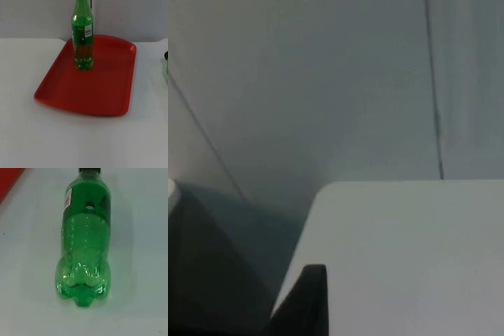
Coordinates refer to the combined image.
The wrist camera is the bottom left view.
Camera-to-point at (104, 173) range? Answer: The point at (104, 173) lies at roughly 65.6 centimeters from the camera.
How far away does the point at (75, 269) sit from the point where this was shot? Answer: Seen from the camera, the point at (75, 269) lies at a depth of 45.1 centimeters.
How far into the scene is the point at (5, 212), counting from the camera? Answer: In this image, the depth of the point at (5, 212) is roughly 59.7 centimeters.
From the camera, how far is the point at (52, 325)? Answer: Looking through the camera, the point at (52, 325) is about 46.2 centimeters away.
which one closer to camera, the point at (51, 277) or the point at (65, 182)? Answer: Looking at the point at (51, 277) and the point at (65, 182), what sits nearer the lens is the point at (51, 277).
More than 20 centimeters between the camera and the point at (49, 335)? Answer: yes
